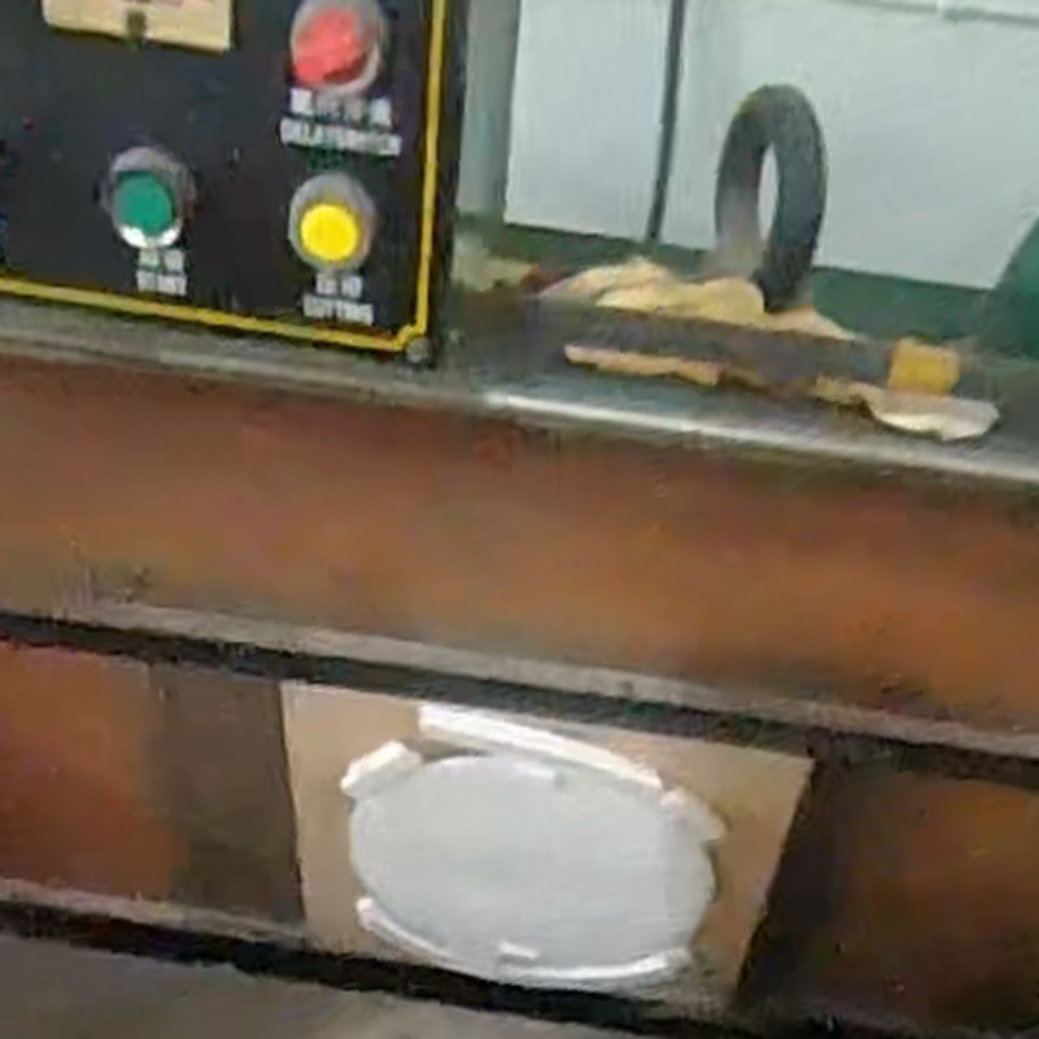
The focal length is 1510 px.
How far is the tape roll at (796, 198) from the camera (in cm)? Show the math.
Endpoints: (785, 84), (766, 311)
Actual span ≈ 12.7 cm
Span in the image = √((785 − 766)² + (311 − 84)²) = 228 px
Depth = focal length × actual span / span in the image = 1510 × 12.7 / 228 = 84.1 cm
